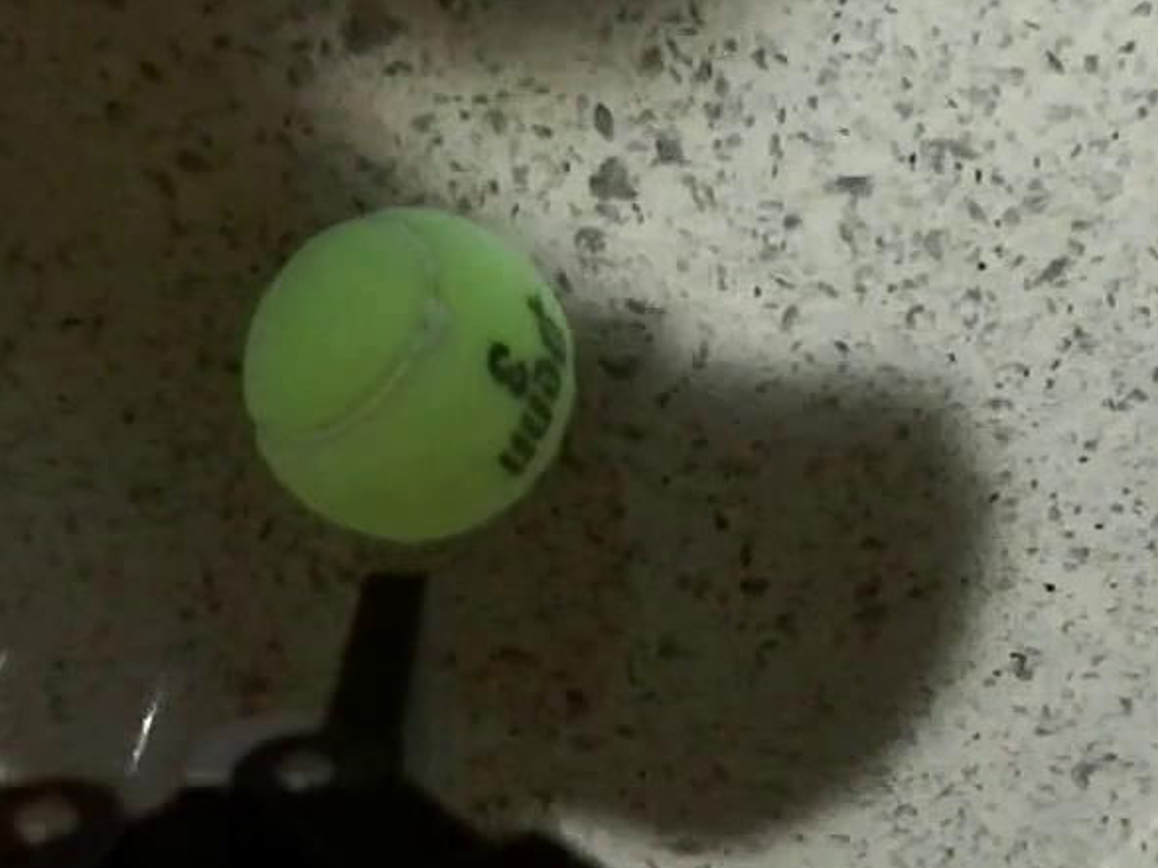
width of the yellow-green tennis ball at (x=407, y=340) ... 2.5 inches.
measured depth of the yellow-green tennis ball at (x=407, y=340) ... 10.5 inches.
